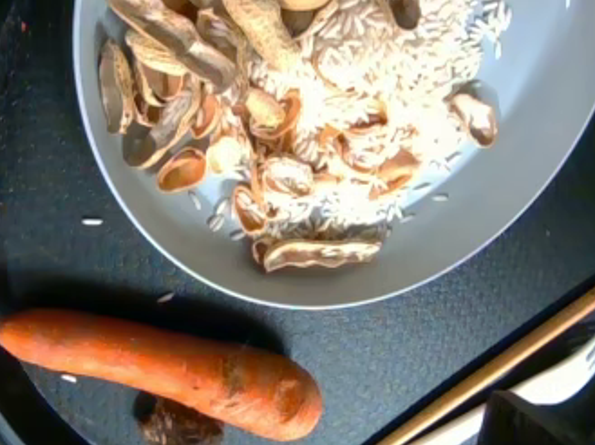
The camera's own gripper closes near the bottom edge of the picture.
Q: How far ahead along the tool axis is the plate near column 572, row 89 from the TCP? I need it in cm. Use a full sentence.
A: In the pointing direction, the distance still to close between the jaws and the plate near column 572, row 89 is 14 cm.
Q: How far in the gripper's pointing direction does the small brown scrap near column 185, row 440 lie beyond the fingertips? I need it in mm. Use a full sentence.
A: For the fingertips to be even with the small brown scrap near column 185, row 440, the arm must advance 100 mm.
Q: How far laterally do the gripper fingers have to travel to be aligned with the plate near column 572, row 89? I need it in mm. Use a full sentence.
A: The side-to-side move that centers the gripper on the plate near column 572, row 89 is 132 mm right.
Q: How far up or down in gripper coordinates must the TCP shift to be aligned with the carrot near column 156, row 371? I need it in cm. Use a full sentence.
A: The TCP, moving up or down in the tool frame to center on the carrot near column 156, row 371, needs to go 7 cm down.
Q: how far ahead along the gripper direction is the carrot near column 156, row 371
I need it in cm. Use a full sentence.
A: The carrot near column 156, row 371 lies ahead of the gripper tips, along the gripper axis, by 10 cm.
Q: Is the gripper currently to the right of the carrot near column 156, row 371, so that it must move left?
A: yes
